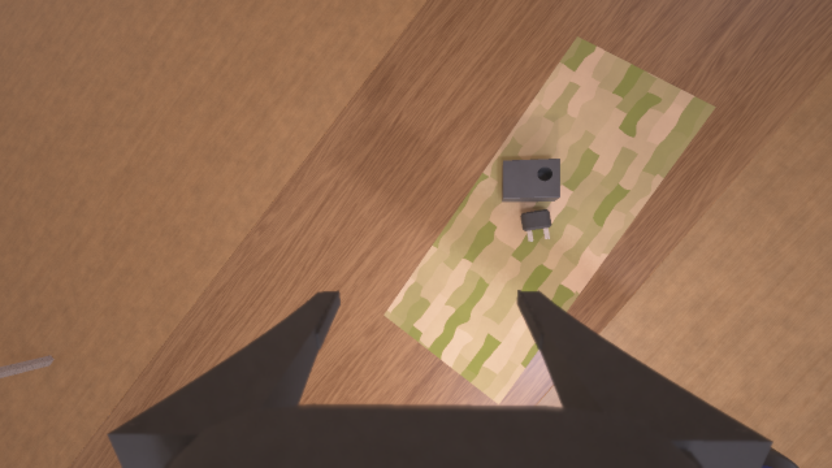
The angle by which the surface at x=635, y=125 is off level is 0 degrees.
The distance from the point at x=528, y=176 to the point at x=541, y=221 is 6.4cm.
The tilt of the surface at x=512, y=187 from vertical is 90 degrees.
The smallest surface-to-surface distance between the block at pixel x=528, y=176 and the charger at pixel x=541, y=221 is 1.3cm.
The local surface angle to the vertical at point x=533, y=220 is 88 degrees.
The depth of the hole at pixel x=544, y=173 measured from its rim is 3.0cm.
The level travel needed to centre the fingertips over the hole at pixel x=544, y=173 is 16.4cm.
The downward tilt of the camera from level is 79 degrees.
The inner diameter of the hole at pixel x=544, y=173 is 1.9cm.
